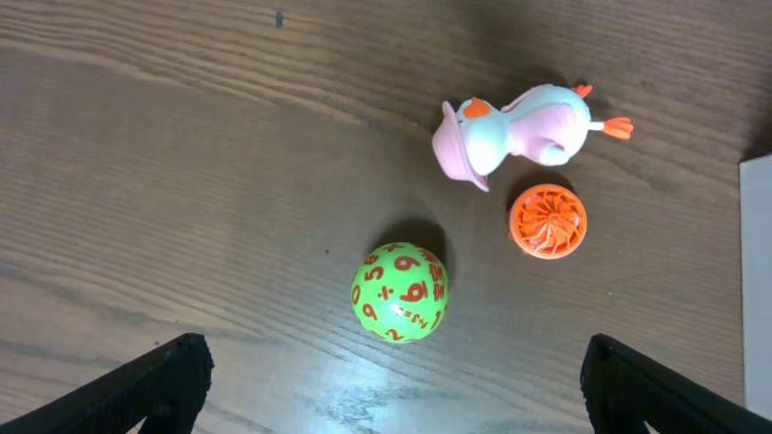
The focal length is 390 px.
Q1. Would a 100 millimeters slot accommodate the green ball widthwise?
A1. Yep

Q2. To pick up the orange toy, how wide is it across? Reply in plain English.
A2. From the image, the width of the orange toy is estimated at 52 millimeters.

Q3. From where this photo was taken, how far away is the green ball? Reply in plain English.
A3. The green ball has a depth from the camera of 235 millimeters.

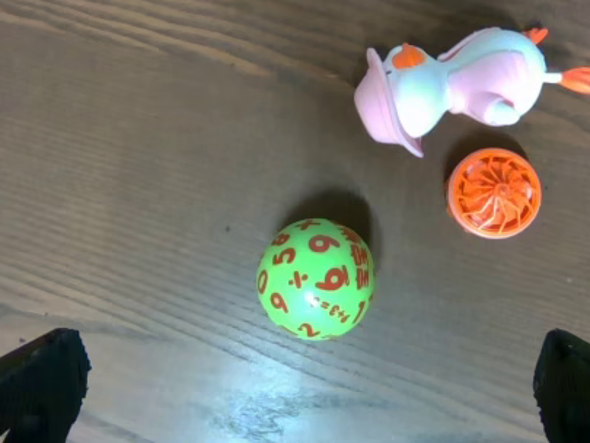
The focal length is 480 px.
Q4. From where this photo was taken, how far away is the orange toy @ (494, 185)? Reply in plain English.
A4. The orange toy @ (494, 185) has a depth from the camera of 269 millimeters.

